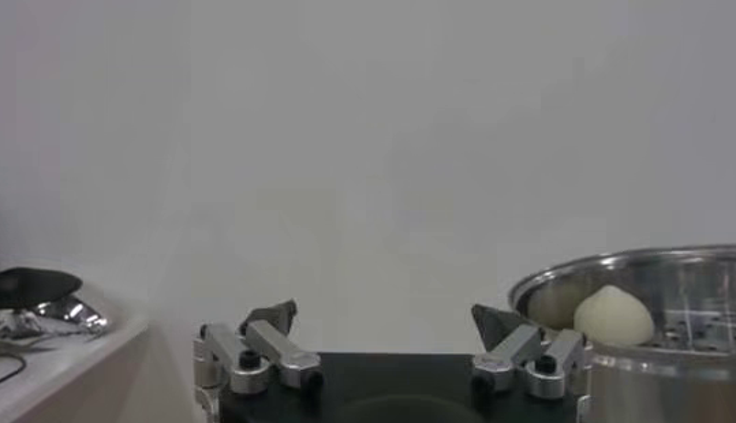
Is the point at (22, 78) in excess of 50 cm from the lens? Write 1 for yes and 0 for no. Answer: 1
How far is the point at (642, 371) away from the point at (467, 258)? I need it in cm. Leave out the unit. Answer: 38.6
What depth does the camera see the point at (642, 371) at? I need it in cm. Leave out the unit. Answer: 28.6
